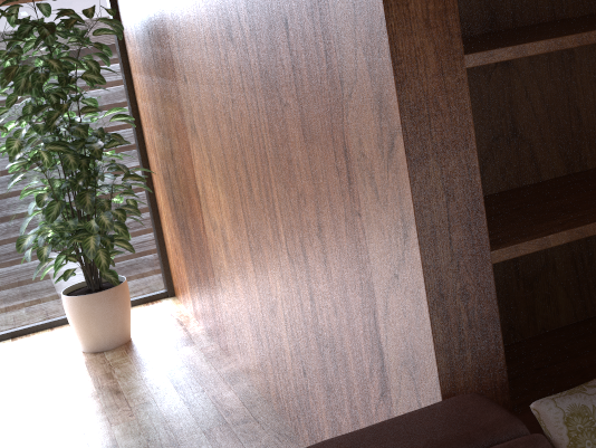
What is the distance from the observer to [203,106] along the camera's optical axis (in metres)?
3.28

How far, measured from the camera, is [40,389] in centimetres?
390

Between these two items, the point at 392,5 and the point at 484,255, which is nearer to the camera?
the point at 392,5

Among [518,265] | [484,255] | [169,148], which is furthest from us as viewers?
[169,148]

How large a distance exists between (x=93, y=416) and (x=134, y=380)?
11.4 inches

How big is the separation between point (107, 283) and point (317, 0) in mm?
2528

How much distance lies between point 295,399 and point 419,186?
1362mm

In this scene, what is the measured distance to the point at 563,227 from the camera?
1941mm

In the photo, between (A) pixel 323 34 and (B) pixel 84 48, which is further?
(B) pixel 84 48

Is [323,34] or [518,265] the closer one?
[323,34]

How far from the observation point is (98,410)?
3588 mm

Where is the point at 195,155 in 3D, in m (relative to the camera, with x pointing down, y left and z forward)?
(-0.24, 0.36, 3.58)

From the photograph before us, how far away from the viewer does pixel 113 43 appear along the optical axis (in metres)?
4.54

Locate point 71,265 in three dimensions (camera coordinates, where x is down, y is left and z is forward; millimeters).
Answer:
(183, 1018, 4657)

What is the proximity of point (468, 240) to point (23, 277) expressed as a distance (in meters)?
3.16

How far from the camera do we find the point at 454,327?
187cm

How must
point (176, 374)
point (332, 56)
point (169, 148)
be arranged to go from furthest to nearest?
point (169, 148) → point (176, 374) → point (332, 56)

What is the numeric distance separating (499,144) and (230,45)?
87 cm

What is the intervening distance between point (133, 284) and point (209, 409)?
57.8 inches

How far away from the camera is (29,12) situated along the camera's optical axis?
4.41m

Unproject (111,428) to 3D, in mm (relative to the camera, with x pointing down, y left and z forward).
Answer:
(673, 612, 3416)

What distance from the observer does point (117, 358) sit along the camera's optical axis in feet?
13.4

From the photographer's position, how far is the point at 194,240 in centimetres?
399
